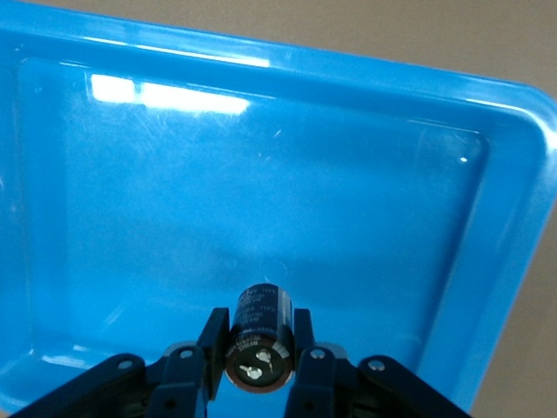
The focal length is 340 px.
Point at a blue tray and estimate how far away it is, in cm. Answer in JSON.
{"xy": [514, 244], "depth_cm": 18.3}
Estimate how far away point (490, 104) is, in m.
0.160
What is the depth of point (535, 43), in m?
0.180
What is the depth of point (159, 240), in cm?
22.2
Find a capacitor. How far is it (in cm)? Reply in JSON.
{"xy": [259, 335], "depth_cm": 13.3}
